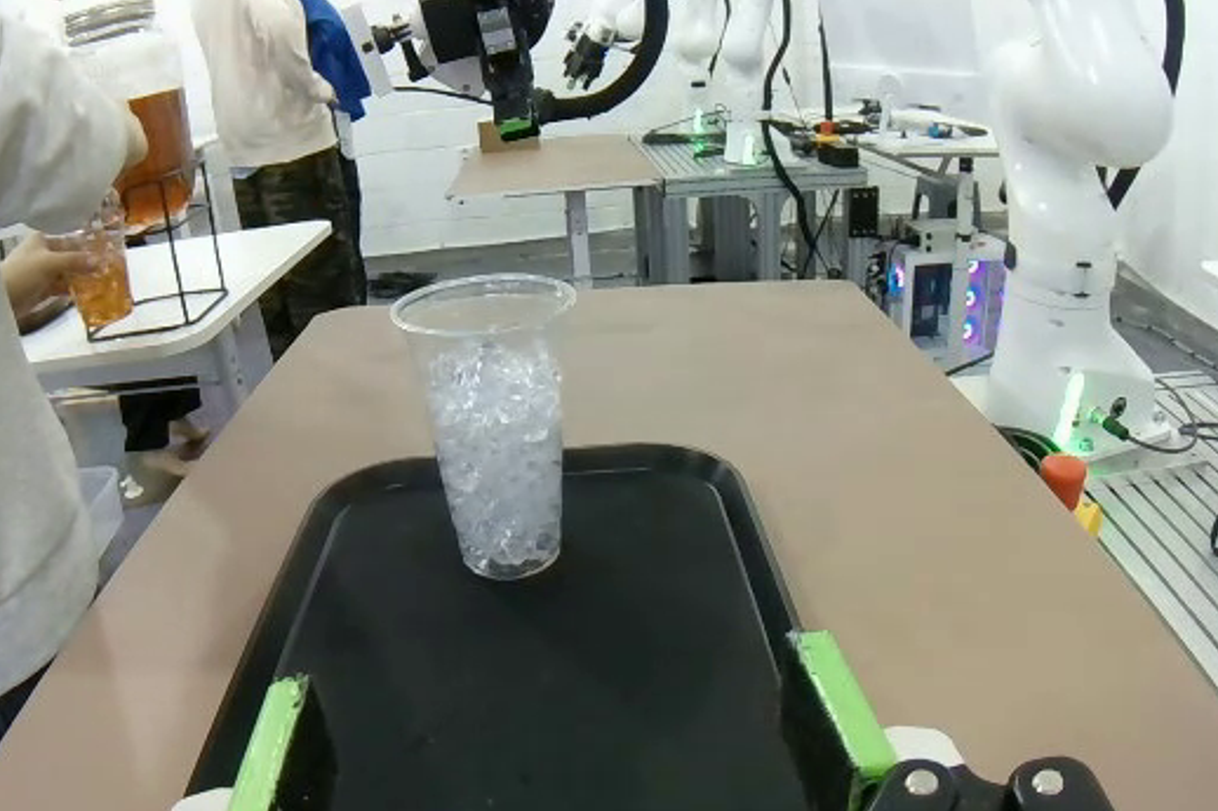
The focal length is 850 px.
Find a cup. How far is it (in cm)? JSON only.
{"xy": [499, 433], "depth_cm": 41.1}
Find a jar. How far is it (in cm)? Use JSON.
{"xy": [118, 45], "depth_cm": 79.9}
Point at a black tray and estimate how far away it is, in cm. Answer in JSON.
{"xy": [567, 762], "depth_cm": 33.6}
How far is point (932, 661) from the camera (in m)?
0.363
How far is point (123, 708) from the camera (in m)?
0.375
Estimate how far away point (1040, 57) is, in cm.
60.6
